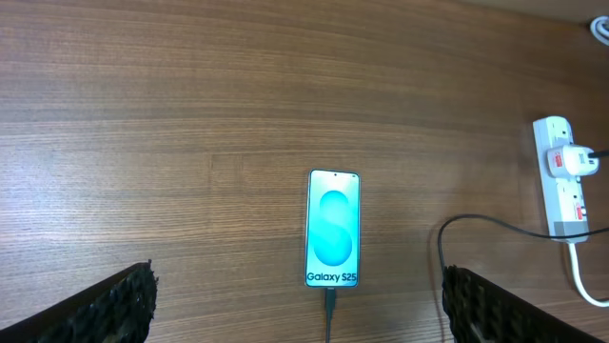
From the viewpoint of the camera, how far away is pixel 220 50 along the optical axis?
405 millimetres

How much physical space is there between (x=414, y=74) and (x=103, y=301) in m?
0.50

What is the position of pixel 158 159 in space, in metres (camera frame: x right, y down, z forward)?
(-0.172, -0.015, 0.360)

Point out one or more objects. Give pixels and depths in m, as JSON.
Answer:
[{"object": "phone", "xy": [332, 231], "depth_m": 0.392}]

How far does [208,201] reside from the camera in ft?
1.20

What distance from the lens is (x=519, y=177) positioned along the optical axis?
0.50 metres

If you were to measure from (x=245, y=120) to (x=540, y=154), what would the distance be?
19.38 inches

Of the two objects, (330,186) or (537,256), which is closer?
(330,186)

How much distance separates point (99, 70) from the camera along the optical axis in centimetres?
36.0

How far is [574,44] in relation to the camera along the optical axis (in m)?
0.60

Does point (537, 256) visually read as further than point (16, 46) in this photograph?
Yes

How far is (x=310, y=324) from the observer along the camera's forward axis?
37.2 cm

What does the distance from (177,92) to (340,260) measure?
29.1 cm

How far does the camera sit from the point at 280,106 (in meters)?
0.41

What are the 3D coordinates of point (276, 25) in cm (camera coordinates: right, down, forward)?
(-4.1, -20.7, 43.3)

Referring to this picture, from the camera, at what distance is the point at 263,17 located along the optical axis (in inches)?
16.94

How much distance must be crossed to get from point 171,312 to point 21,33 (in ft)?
1.17
